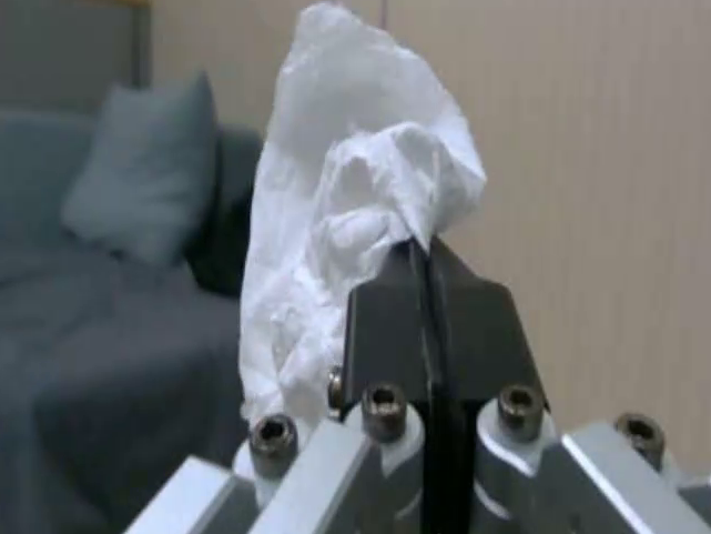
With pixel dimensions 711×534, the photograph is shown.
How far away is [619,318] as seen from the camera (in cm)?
83.5

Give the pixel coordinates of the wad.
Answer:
(345, 218)

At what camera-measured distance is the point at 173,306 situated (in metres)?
1.037

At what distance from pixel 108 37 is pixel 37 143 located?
0.392 meters

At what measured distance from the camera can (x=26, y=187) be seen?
5.628ft

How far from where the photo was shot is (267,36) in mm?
1500

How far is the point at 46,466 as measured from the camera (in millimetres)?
690

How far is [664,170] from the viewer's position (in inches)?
30.65

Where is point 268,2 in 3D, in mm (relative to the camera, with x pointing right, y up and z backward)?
(-231, 532, -1486)

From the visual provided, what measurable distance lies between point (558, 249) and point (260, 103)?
94.0 cm

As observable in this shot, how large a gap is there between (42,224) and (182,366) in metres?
1.187

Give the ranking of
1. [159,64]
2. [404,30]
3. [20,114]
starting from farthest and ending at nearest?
1. [159,64]
2. [20,114]
3. [404,30]

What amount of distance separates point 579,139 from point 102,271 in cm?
98.6

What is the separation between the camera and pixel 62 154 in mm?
1768

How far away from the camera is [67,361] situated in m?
0.752

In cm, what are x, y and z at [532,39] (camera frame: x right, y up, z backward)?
(30.5, 29.2, -92.6)

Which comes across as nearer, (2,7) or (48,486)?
(48,486)
